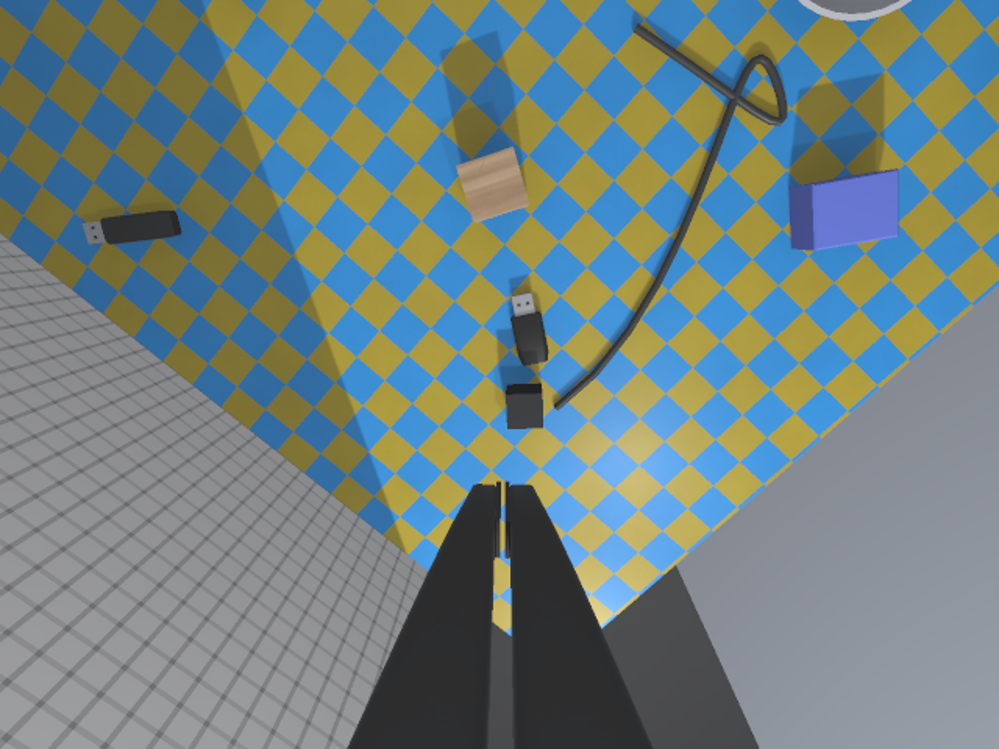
<question>Sideways and up-down adjustment to point the claw at point 214,637? Answer in a sentence.</question>
<answer>Translate 17 centimeters to the left and 19 centimeters down.</answer>
<question>What's the left-right separation from the fingertips to the block at pixel 843,211? Tell me briefly.</question>
<answer>Something like 17 centimeters to the right.</answer>
<question>how far the block at pixel 525,406 from gripper fingers
Answer in a sentence.</question>
<answer>Distance is 22 centimeters.</answer>
<question>Along the tool's pointing axis, how far past the tip is the block at pixel 843,211? Tell me briefly.</question>
<answer>20 centimeters more.</answer>
<question>Does the USB stick at pixel 133,228 sit on the left-hand side of the gripper in this picture? Answer yes or no.</question>
<answer>yes</answer>
<question>fingertips—the block at pixel 492,184 distance? Tell me briefly.</question>
<answer>21 centimeters, roughly.</answer>
<question>Before grasping the plug at pixel 528,330, should you move the gripper right? Answer yes or no.</question>
<answer>yes</answer>
